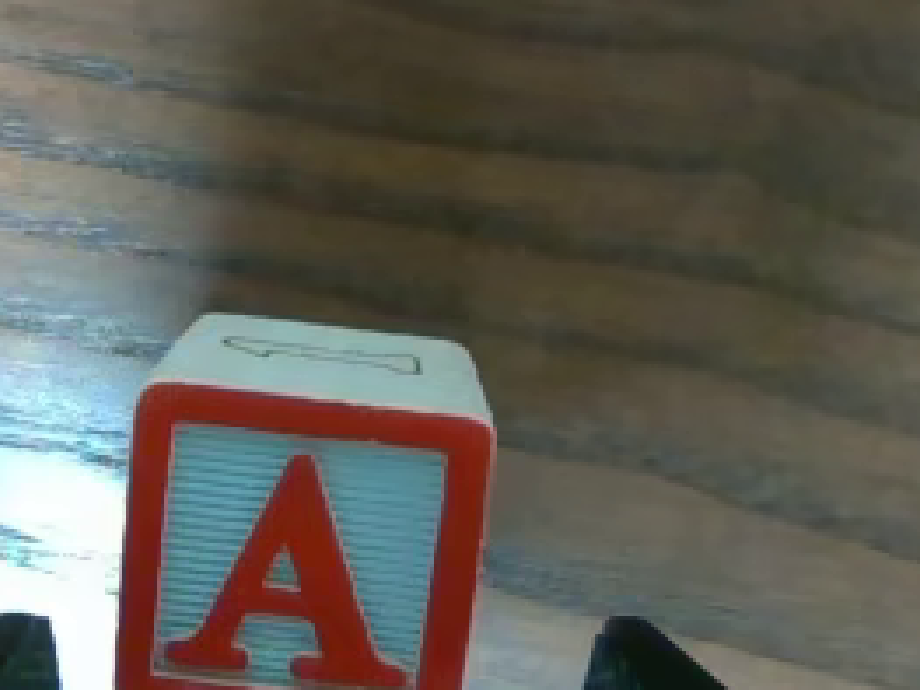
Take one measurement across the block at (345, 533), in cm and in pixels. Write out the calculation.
Actual span ≈ 2.9 cm
Opposite edges: (127, 506), (481, 550)
Apparent span = √((481 - 127)² + (550 - 506)²) = 357 px
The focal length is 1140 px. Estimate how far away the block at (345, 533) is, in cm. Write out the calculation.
Distance = focal length × actual span / apparent span = 1140 × 2.9 / 357 = 9.3 cm
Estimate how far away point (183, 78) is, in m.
0.12
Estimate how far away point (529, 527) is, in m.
0.12
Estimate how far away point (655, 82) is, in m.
0.12
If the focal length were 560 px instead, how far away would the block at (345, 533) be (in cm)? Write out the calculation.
Distance = focal length × actual span / apparent span = 560 × 2.9 / 357 = 4.5 cm
